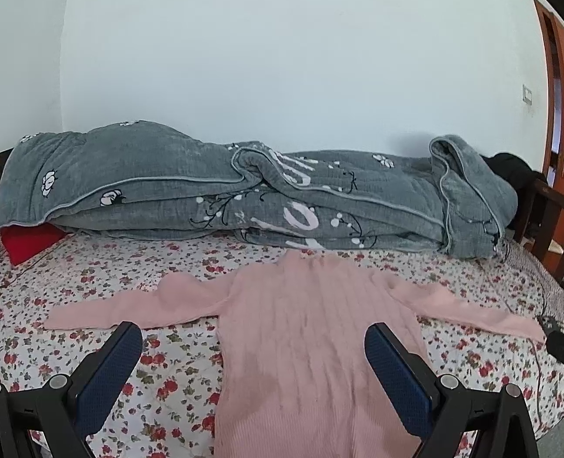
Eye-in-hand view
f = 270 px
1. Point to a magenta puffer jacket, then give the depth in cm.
Magenta puffer jacket not visible
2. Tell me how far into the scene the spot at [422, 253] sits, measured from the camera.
71.9 cm
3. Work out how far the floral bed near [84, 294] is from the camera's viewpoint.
45.7 cm
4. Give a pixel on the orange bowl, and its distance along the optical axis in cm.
Not found
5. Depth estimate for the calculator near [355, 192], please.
No calculator visible
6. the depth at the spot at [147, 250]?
65.0 cm
